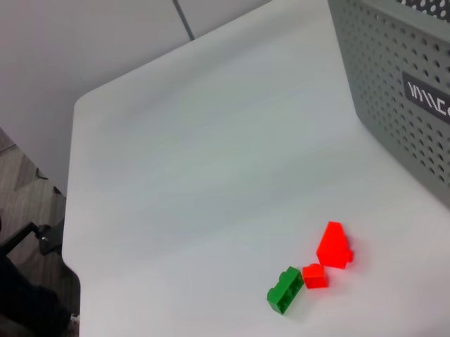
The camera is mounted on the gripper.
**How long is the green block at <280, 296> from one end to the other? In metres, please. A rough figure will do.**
0.03 m

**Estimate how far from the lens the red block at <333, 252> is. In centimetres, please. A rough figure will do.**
31 cm

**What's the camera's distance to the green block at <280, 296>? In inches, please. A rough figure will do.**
12 in

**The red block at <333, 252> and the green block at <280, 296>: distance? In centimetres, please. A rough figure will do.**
5 cm

